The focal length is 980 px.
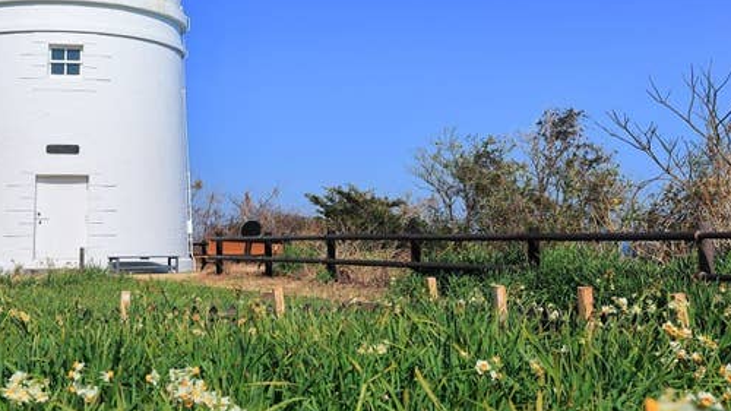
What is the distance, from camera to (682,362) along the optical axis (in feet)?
15.4

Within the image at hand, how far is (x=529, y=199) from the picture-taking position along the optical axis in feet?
60.3

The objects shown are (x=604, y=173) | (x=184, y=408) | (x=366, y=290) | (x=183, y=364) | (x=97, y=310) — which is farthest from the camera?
(x=604, y=173)

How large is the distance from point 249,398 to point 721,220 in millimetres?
9418

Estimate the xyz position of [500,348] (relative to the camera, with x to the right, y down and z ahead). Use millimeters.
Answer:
(645, 683, 4715)

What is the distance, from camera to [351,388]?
4.18 meters

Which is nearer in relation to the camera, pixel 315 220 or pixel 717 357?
pixel 717 357

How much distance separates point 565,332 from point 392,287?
8.37 meters

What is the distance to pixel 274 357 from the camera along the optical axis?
4.83 metres

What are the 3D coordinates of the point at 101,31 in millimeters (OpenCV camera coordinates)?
(-6358, -4189, 23261)

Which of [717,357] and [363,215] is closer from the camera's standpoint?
[717,357]

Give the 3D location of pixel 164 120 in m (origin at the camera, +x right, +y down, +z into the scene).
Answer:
(-5.09, -2.15, 24.57)

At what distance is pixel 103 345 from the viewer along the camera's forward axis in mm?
4863

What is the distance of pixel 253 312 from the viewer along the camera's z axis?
6.63 m

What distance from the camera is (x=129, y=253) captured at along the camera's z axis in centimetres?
2320

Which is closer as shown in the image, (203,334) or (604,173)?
(203,334)

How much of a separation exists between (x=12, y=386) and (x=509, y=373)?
212cm

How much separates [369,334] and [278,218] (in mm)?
25083

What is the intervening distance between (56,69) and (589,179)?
42.6ft

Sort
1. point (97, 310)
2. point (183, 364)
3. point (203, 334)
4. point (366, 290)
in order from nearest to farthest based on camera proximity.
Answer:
point (183, 364) → point (203, 334) → point (97, 310) → point (366, 290)

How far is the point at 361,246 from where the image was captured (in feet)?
66.5

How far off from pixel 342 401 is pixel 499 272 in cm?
795

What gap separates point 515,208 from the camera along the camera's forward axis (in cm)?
1836
